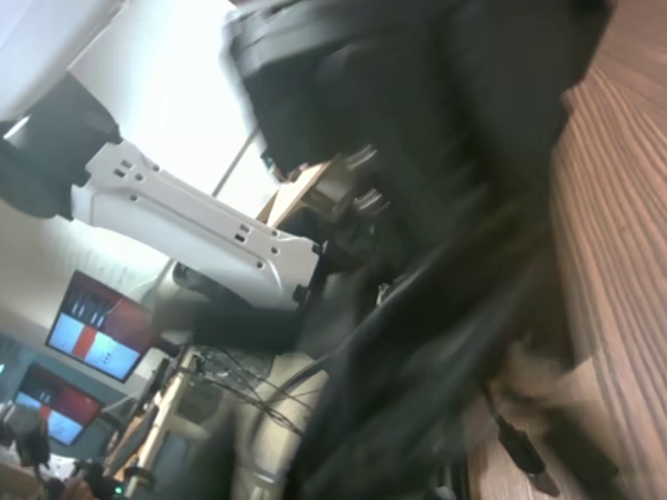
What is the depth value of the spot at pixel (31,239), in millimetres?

3638

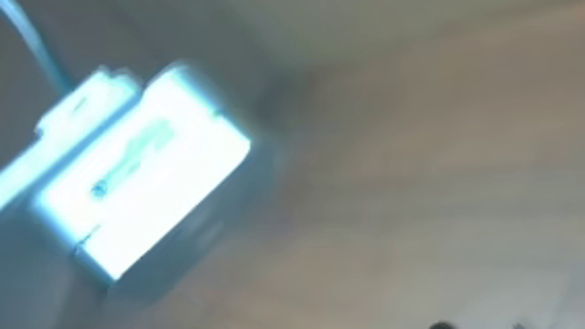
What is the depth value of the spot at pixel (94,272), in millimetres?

135

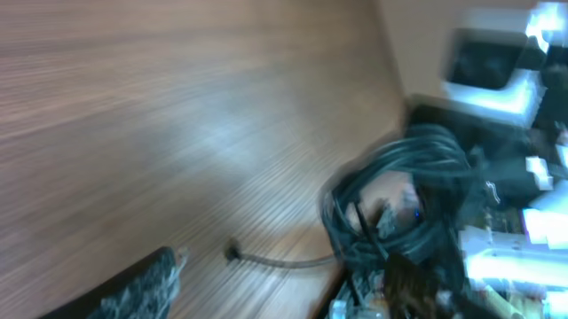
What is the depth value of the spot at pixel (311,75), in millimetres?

495

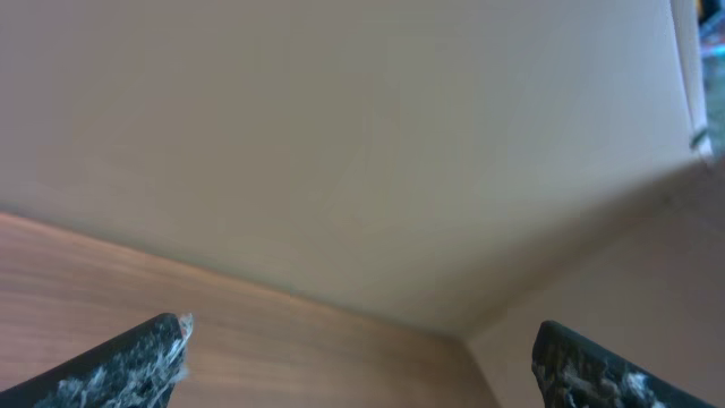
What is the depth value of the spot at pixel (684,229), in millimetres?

801

